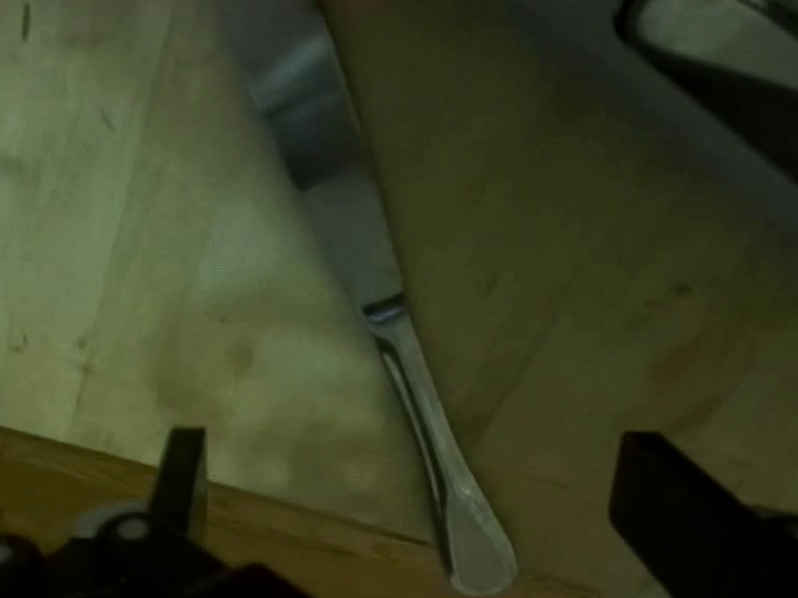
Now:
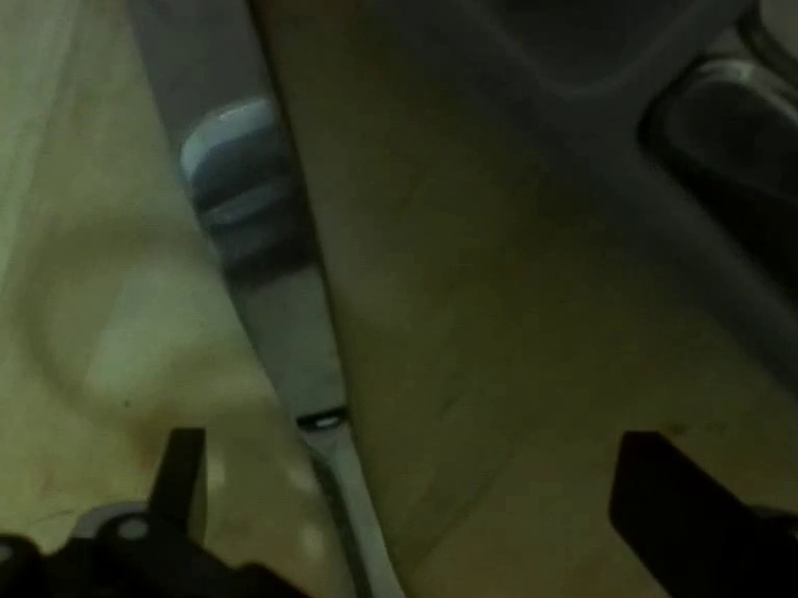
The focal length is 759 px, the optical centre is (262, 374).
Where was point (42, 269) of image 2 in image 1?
[151, 210]
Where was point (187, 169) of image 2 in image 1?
[259, 108]
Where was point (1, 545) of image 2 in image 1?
on the gripper
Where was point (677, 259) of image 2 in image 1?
[655, 110]
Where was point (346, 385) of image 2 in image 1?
[402, 275]
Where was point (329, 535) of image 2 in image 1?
[399, 422]
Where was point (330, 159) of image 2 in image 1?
[376, 90]
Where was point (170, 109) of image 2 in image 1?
[249, 63]
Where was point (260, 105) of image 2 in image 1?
[316, 43]
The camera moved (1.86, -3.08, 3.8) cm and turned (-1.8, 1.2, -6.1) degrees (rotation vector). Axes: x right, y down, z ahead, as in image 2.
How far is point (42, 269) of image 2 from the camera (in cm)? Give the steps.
Same point in image 1: (151, 210)
Lens distortion: small
Corrected for the turn = (151, 210) rotated by (1.8, -1.2, 6.1) degrees = (153, 172)
Shift in x = 153 - 42 = 111 px
Pixels from centre = 153 - 262 = -109 px
Depth = (focal length * move right - pixels from centre * move ahead) / shift = (759 * 1.86 - (-109) * 3.8) / 111 = (1411.74 - (-414.2)) / 111 = 1825.94 / 111 = 16.4 cm
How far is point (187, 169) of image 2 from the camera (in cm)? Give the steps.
Same point in image 1: (259, 108)
Lens distortion: small
Corrected for the turn = (259, 108) rotated by (1.8, -1.2, 6.1) degrees = (273, 81)
Shift in y = 81 - 169 = -88 px
Pixels from centre = 81 - 374 = -293 px
Depth = (focal length * move down - pixels from centre * move ahead) / shift = (759 * (-3.08) - (-293) * 3.8) / (-88) = (-2337.72 - (-1113.4)) / (-88) = -1224.32 / (-88) = 13.9 cm
